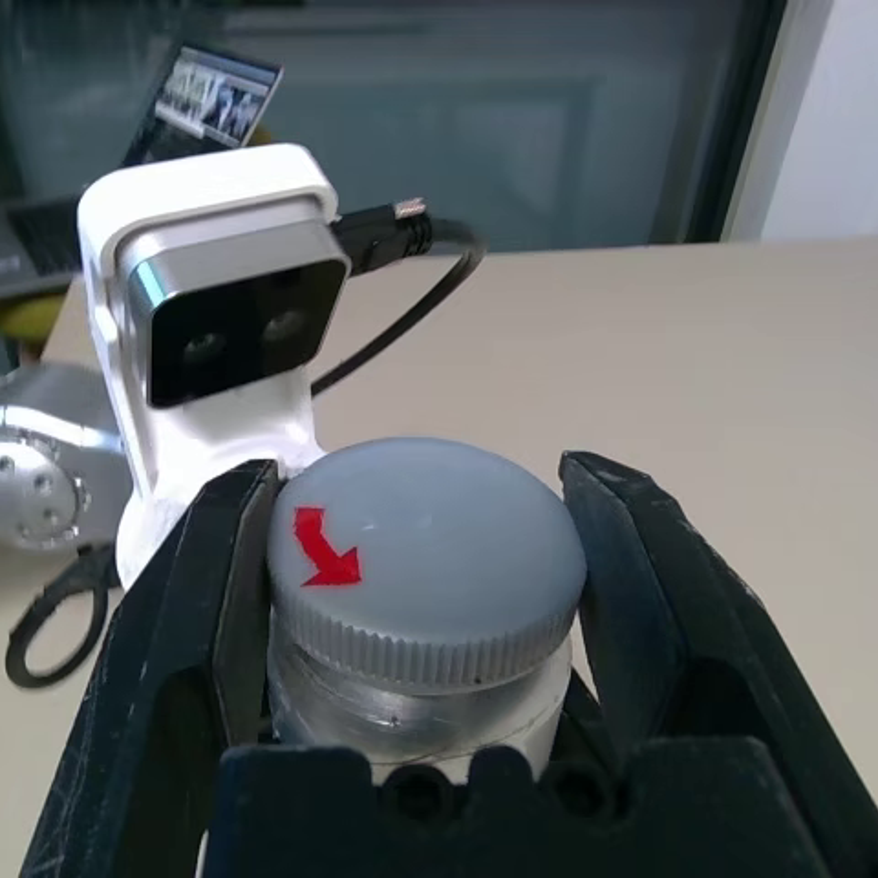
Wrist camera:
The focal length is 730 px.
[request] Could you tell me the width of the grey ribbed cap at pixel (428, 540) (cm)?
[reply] 4.6 centimetres
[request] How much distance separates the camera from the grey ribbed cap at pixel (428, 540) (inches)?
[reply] 4.2 inches
